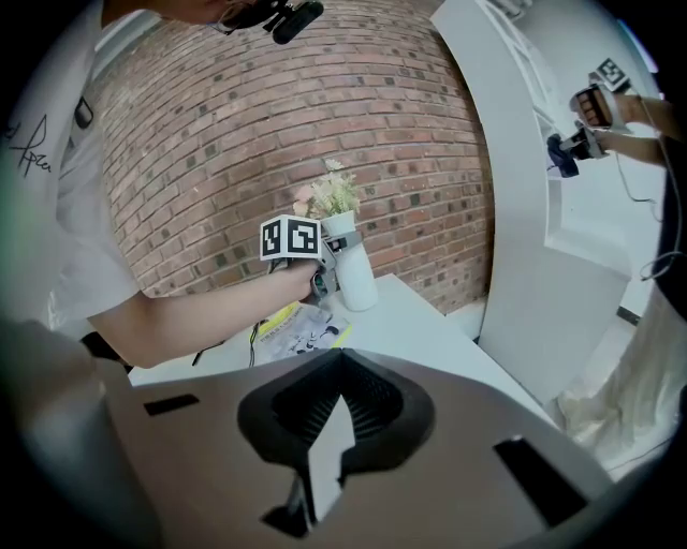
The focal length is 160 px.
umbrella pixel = Umbrella not visible.
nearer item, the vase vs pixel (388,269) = The vase.
